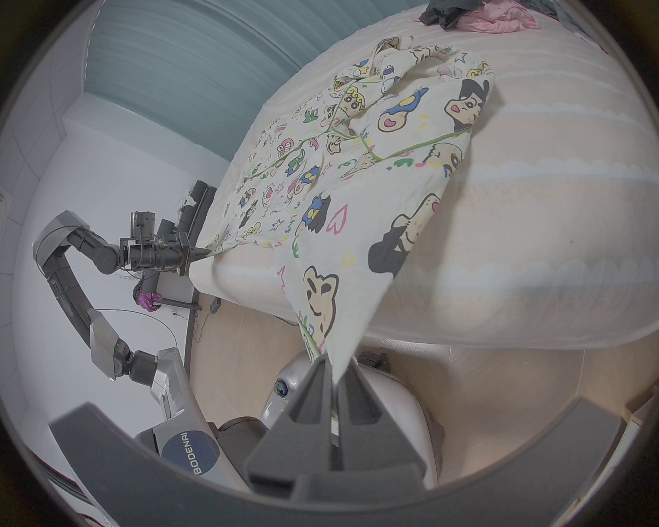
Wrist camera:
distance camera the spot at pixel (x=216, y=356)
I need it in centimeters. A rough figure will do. I'd say 129 centimeters.
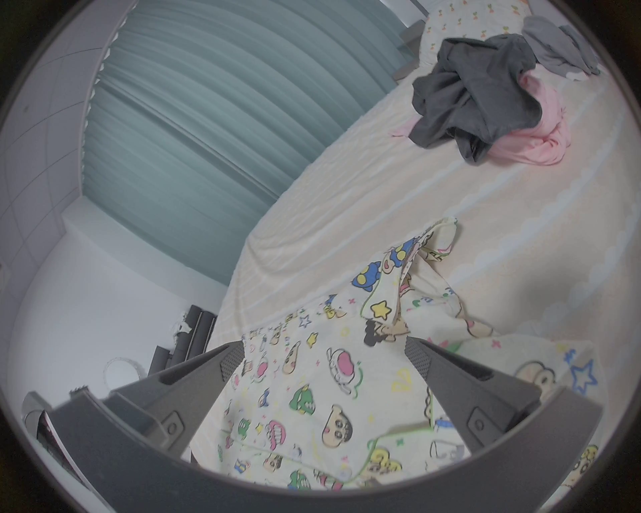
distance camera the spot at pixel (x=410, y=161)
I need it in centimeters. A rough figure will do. I'd say 29 centimeters.
